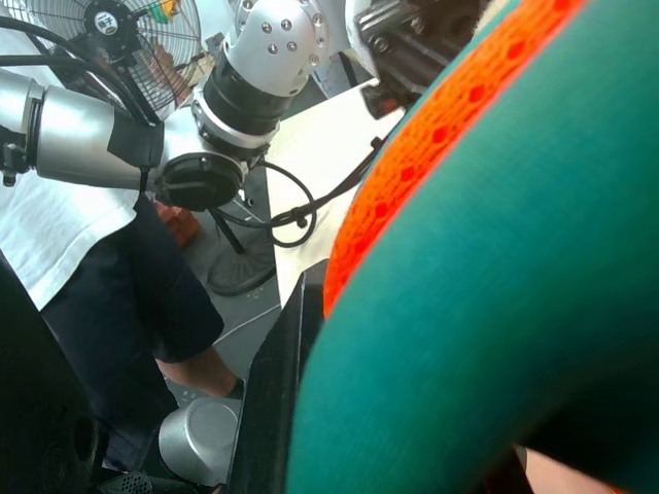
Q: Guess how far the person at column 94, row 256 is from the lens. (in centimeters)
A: ~56.6 centimeters.
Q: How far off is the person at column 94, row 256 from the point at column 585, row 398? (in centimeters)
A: ~62.3 centimeters.
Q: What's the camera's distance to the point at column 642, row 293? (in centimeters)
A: ~4.9 centimeters.
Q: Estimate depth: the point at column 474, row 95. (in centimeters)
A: ~6.1 centimeters.
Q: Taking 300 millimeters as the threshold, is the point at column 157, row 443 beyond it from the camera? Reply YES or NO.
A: YES.
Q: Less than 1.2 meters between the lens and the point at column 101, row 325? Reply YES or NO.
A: YES.
